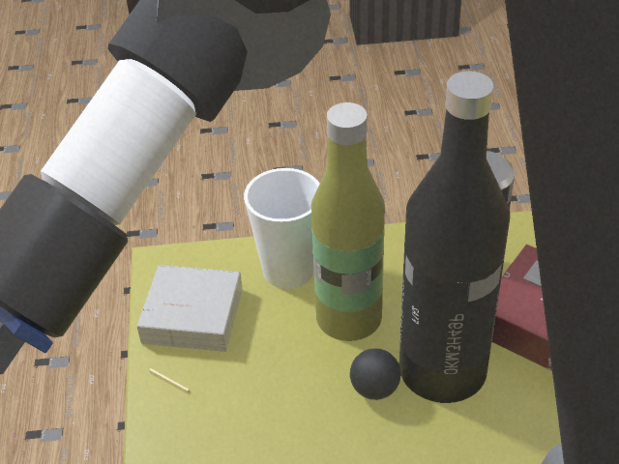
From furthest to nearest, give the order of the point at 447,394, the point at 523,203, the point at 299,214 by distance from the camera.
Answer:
the point at 523,203
the point at 299,214
the point at 447,394

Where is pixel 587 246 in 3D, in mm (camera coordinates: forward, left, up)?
(403, -112, -6)

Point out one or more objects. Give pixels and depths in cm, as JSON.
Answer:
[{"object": "cup", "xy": [287, 235], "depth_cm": 87.7}, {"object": "box", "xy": [191, 308], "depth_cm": 89.2}]

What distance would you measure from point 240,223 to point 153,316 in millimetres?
1148

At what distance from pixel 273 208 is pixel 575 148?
0.581m

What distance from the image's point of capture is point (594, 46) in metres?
0.331

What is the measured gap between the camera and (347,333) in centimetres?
88.4

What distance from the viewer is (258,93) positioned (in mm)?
2337

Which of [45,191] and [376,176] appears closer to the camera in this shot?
[45,191]

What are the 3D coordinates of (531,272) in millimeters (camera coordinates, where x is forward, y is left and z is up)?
(893, -198, -36)

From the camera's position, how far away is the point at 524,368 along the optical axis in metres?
0.864

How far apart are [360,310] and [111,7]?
195.8 centimetres

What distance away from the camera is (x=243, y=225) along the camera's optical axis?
2027 mm

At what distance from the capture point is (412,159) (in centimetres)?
215.3

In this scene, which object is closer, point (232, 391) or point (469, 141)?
point (469, 141)

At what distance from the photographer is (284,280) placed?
92.9 centimetres

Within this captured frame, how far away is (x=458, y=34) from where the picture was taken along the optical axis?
2.479 meters

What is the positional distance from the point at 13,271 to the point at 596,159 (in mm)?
251
